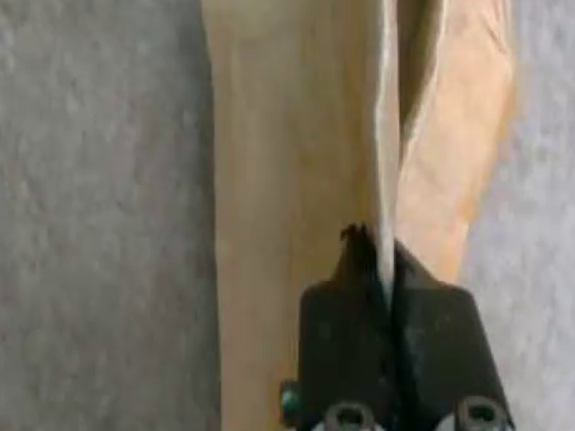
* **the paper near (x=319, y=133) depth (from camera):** 0.14 m
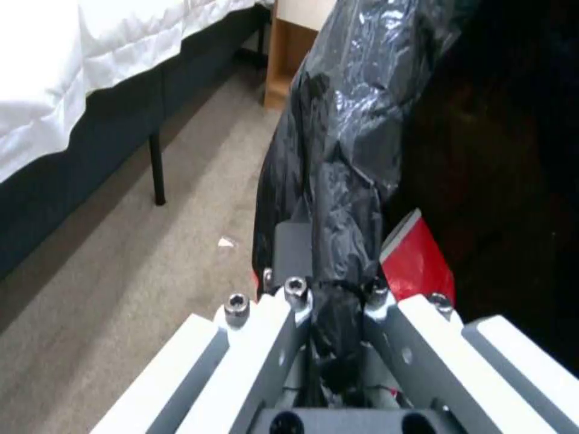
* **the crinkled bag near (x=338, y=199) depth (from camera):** 0.10 m
